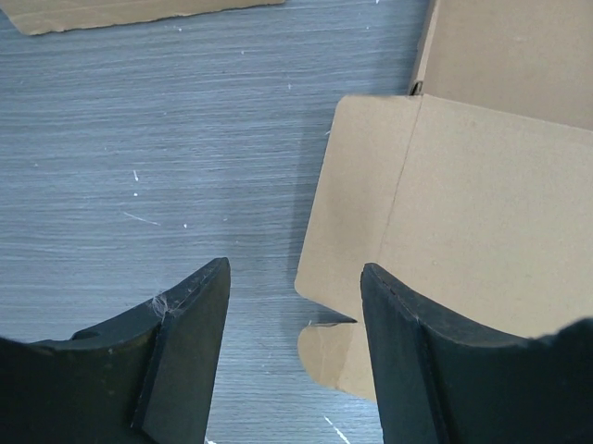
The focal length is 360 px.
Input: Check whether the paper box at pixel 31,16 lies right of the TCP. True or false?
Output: False.
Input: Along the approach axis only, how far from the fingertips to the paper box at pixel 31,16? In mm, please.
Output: 281
